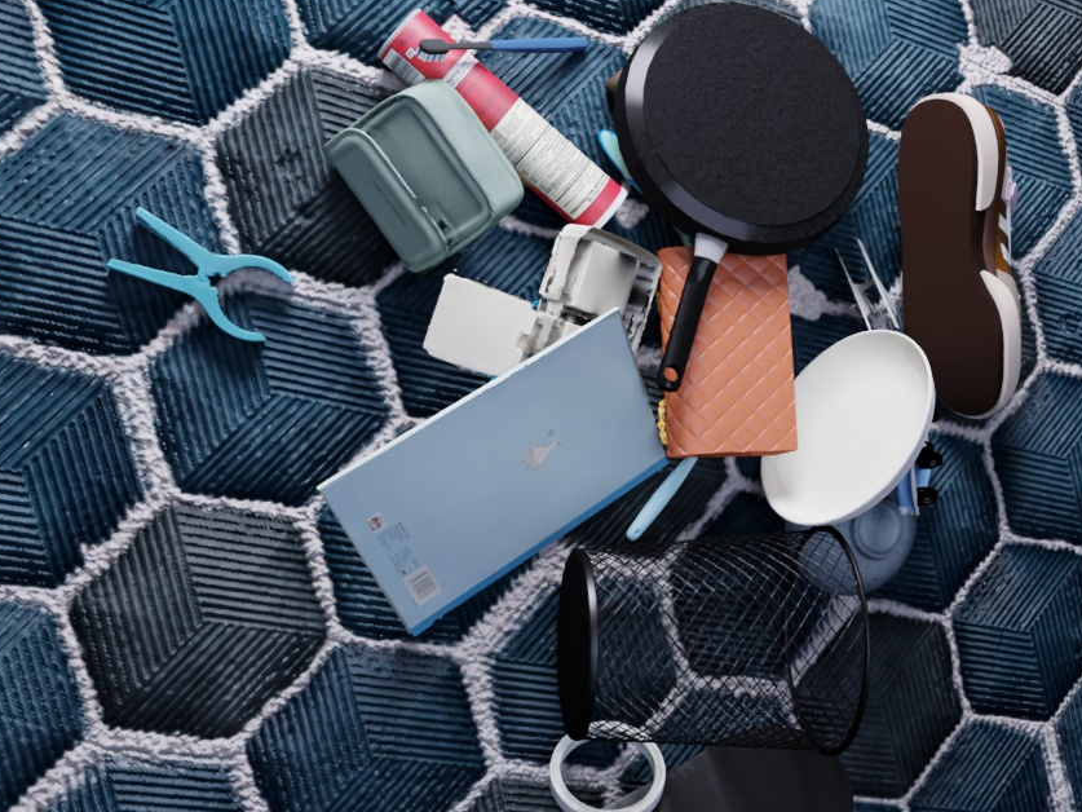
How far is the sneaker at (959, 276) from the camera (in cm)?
109.9
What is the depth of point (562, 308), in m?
0.900
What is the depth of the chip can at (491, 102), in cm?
94.7
